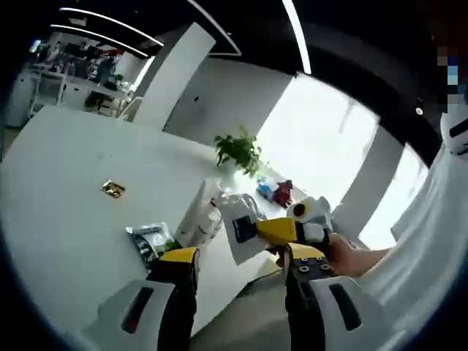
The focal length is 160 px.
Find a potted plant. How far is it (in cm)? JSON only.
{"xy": [239, 150], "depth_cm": 107.7}
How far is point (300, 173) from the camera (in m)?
2.344
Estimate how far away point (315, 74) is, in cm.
215.7
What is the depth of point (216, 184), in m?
0.341
